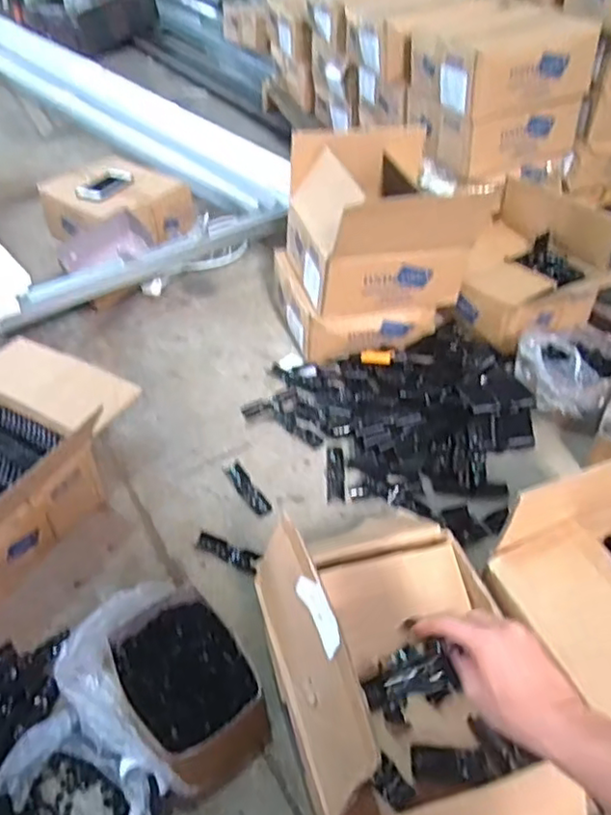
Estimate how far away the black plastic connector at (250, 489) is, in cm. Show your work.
Opposite edges: (228, 464), (266, 515)
Physical span ≈ 11.3 cm
Span in pixels = √((266 - 228)² + (515 - 464)²) = 64 px
Focal length ≈ 640 px
Depth = focal length × physical span / span in pixels = 640 × 11.3 / 64 = 113.0 cm
